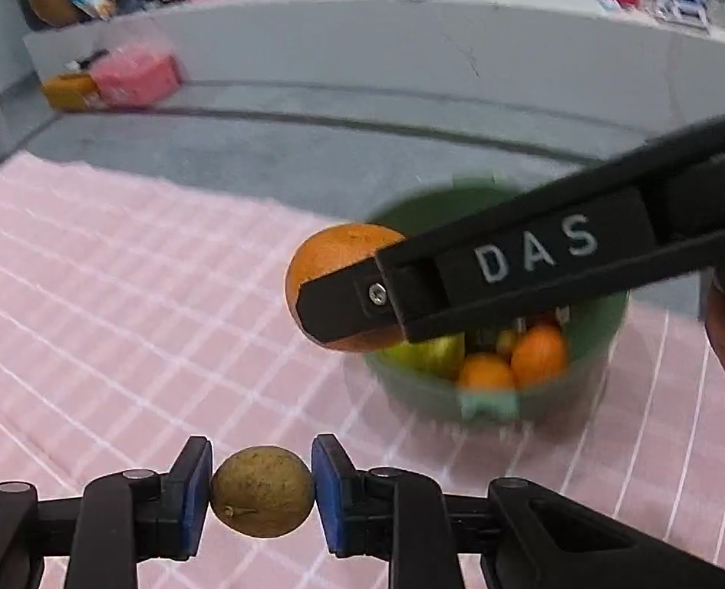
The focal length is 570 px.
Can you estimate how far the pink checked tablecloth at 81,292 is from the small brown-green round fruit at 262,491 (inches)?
approx. 19.5 in
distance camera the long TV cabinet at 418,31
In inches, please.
approx. 59.3 in
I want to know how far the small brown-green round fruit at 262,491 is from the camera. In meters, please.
approx. 0.123 m
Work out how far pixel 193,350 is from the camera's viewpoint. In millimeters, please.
approx. 460 mm
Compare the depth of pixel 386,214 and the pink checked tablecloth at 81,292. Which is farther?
the pink checked tablecloth at 81,292
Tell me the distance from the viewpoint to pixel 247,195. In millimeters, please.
approx. 1378 mm
